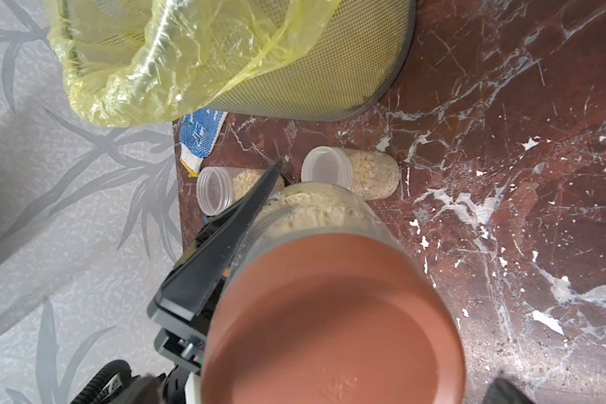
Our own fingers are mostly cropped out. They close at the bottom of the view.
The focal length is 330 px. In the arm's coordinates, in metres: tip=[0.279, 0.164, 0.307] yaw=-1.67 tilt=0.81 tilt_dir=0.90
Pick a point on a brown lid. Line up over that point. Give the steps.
Brown lid: pixel (334, 361)
Going straight down, the gripper lands at: (320, 391)
Error right in the image ≈ 0.004 m
Error up in the image ≈ 0.008 m
Image right, in the arm's axes = (cos(yaw), sin(yaw)) = (cos(-1.67), sin(-1.67)) = (-0.099, -0.995)
Image up, in the arm's axes = (-sin(yaw), cos(yaw)) = (0.995, -0.099)
Move = error right · image right + error up · image up = 0.004 · (-0.099, -0.995) + 0.008 · (0.995, -0.099) = (0.008, -0.005) m
New position = tip + move = (0.279, 0.164) + (0.008, -0.005) = (0.287, 0.159) m
Distance to move = √(0.008² + (-0.005)²) = 0.009 m
Lined up already (within 0.02 m)? 0.009 < 0.02, so yes
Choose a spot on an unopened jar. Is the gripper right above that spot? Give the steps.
Unopened jar: pixel (366, 172)
Going straight down, the gripper lands at: (320, 391)
Error right in the image ≈ -0.138 m (measured in the arm's xy plane; from this camera angle, the point appears right of the landing spot)
Error up in the image ≈ 0.068 m
Image right, in the arm's axes = (cos(yaw), sin(yaw)) = (cos(-1.67), sin(-1.67)) = (-0.099, -0.995)
Image up, in the arm's axes = (-sin(yaw), cos(yaw)) = (0.995, -0.099)
Move = error right · image right + error up · image up = -0.138 · (-0.099, -0.995) + 0.068 · (0.995, -0.099) = (0.081, 0.131) m
New position = tip + move = (0.279, 0.164) + (0.081, 0.131) = (0.360, 0.295) m
Distance to move = √(0.081² + 0.131²) = 0.154 m
Lined up (within 0.02 m)? 0.154 ≥ 0.02, so no
